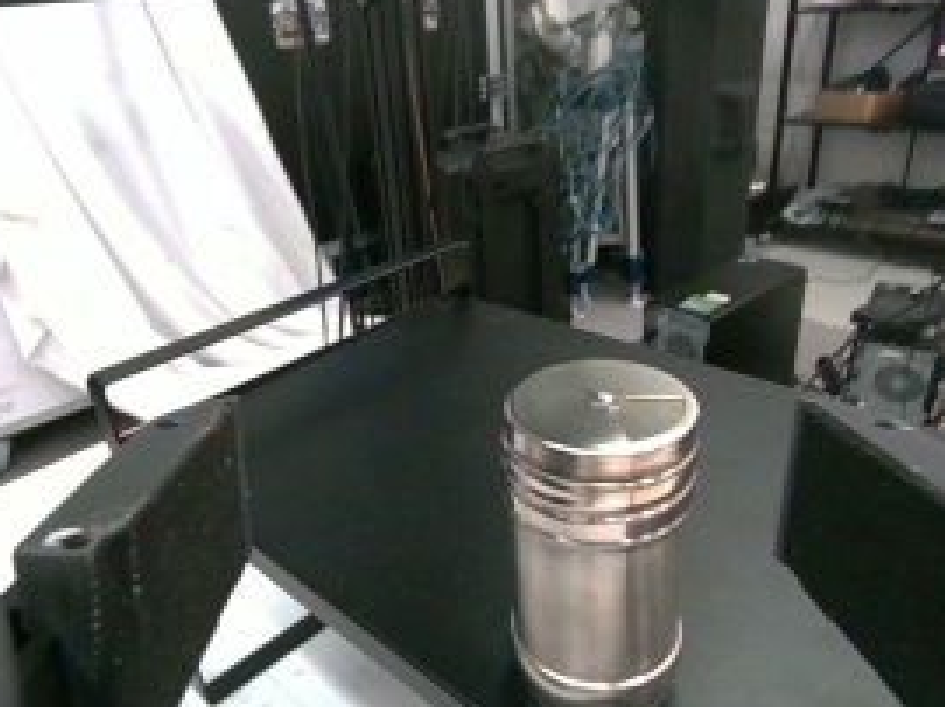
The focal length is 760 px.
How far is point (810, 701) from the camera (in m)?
0.183
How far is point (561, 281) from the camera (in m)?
2.314
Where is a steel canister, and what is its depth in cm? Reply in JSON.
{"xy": [600, 414], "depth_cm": 15.5}
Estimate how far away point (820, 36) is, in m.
2.845
